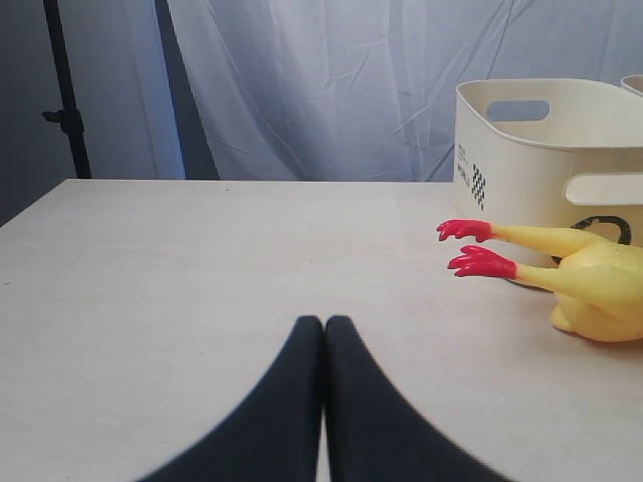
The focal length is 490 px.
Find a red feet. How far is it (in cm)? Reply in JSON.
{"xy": [478, 261], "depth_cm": 35.3}
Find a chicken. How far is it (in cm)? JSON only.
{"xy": [595, 283], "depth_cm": 35.2}
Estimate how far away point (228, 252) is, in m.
0.537
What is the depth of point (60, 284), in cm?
48.9
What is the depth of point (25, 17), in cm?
86.3
